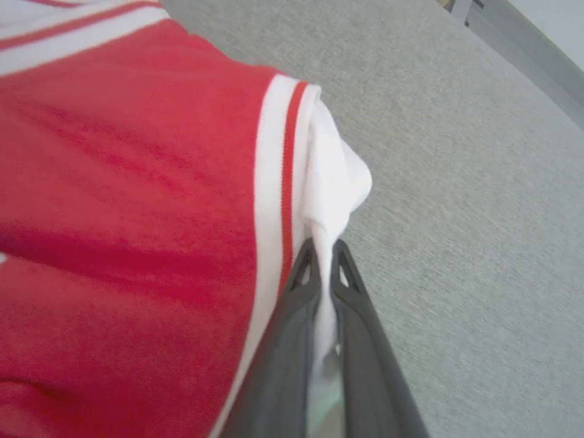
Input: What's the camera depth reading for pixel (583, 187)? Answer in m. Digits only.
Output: 0.220
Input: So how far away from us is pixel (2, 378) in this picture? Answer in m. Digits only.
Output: 0.102
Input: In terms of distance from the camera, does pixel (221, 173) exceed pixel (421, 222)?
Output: No.
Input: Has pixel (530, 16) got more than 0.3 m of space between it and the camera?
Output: Yes.
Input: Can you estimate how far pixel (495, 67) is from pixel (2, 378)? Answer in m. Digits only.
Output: 0.322
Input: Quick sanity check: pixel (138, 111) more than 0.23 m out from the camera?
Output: No.
